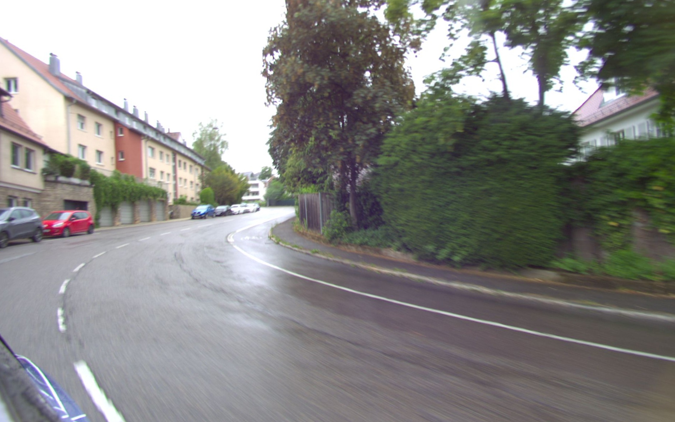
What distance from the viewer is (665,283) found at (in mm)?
6571

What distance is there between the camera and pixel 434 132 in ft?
30.2

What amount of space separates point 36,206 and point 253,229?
13719 millimetres

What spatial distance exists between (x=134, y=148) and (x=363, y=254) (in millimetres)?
37890

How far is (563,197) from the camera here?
7647mm

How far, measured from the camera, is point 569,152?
7.33 metres

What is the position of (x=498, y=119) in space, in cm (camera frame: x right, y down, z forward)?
(369, -205, 826)

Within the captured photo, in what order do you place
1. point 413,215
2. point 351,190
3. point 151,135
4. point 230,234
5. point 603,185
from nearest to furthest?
point 603,185 < point 413,215 < point 351,190 < point 230,234 < point 151,135

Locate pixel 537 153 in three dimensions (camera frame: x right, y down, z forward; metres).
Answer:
(4.14, -1.16, 7.48)

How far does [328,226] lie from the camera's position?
15.4 metres

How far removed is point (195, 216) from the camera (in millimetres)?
40546

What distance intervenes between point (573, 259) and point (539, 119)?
10.4 ft

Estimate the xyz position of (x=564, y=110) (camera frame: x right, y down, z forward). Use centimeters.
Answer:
(489, -211, 778)

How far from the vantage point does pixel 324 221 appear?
50.7 ft

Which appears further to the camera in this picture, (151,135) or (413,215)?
(151,135)

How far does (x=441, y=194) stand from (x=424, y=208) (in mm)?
620

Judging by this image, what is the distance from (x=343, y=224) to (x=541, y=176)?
294 inches

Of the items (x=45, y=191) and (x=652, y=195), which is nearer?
(x=652, y=195)

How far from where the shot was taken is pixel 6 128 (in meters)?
19.9

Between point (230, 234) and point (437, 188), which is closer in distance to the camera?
point (437, 188)

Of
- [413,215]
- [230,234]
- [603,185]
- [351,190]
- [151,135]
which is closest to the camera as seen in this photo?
[603,185]

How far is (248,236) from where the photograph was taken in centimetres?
1957

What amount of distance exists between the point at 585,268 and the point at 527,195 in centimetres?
180
